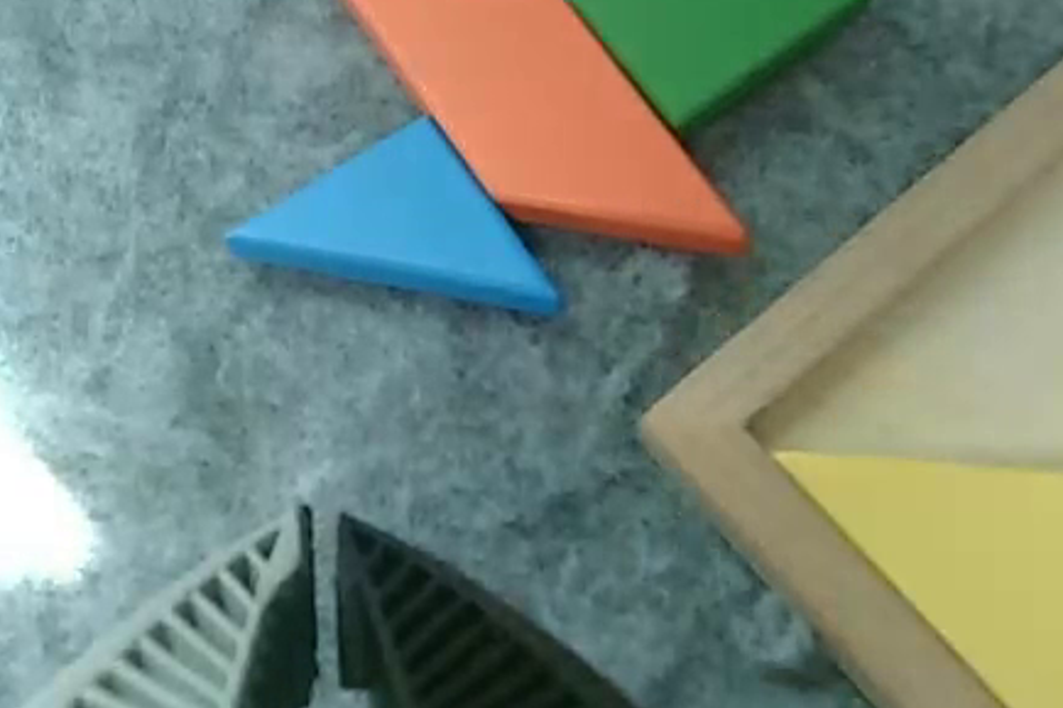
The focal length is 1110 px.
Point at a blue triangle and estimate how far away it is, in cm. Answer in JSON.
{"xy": [398, 224], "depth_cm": 13.8}
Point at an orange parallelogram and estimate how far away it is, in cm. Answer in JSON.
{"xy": [532, 101], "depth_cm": 14.2}
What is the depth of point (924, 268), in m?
0.139
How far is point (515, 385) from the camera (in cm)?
14.2
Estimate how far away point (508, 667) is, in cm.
10.0
